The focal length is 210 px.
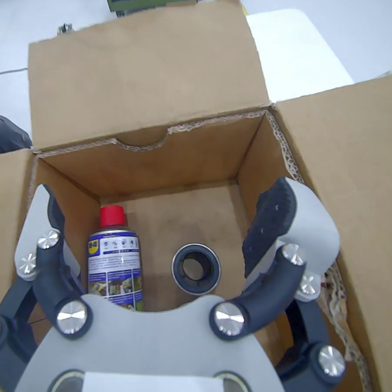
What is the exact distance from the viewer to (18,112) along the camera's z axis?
3.355 ft

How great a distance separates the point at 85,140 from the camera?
175 mm

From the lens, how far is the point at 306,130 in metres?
0.167

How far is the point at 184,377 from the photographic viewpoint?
0.048 metres

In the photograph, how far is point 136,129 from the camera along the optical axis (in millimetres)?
176

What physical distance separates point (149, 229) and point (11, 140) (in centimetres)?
73.1

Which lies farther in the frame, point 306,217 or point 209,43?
point 209,43

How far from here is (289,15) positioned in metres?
0.418

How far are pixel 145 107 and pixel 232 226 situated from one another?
0.200 metres

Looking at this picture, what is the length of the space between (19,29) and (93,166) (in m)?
2.094

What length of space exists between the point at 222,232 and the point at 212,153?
0.389 ft

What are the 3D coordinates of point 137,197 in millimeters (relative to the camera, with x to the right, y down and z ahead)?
(-93, 2, 317)

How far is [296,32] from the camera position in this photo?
405 mm

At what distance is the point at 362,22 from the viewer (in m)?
1.344

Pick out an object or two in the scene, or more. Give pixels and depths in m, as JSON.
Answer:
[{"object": "blue-and-yellow spray can", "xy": [113, 257], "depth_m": 0.233}]

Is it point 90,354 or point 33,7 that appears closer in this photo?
point 90,354

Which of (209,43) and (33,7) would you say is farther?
(33,7)

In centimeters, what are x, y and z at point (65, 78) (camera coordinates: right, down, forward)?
(-12.8, -11.6, 17.4)
